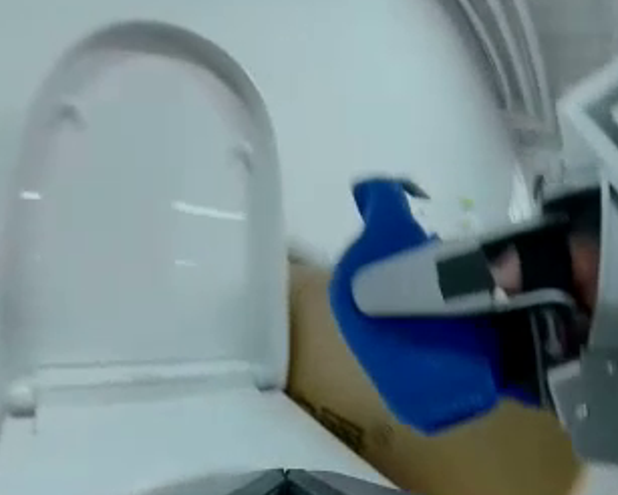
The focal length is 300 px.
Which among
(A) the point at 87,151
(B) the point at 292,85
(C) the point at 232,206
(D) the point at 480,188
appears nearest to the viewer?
(A) the point at 87,151

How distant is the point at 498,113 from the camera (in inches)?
119.00

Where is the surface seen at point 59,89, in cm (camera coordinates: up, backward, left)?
(23.5, -32.8, 32.3)

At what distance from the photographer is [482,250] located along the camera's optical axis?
0.127m

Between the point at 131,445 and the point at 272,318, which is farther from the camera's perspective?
the point at 272,318

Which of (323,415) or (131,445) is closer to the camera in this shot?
(131,445)

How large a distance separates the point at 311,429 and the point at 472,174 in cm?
253.3

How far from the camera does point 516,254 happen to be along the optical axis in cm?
12.3

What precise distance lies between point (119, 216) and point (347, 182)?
0.990 meters

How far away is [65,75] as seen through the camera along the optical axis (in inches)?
13.03

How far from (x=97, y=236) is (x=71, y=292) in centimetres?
8.3

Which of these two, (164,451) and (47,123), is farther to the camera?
(47,123)

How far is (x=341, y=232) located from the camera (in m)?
1.237

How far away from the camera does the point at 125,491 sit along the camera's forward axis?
0.183 metres

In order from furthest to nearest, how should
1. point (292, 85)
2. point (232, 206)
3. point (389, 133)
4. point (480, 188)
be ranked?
point (480, 188), point (389, 133), point (292, 85), point (232, 206)

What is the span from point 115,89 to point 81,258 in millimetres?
255

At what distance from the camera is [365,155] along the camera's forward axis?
52.66 inches

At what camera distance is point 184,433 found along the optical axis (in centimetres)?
28.6

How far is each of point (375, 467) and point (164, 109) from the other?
0.598 meters

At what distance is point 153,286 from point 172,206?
12.3 centimetres

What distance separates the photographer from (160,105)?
0.434 m

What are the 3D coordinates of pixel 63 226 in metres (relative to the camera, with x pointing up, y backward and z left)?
(0.043, -0.328, 0.313)

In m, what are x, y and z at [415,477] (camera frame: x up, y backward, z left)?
(-0.260, -0.280, -0.133)
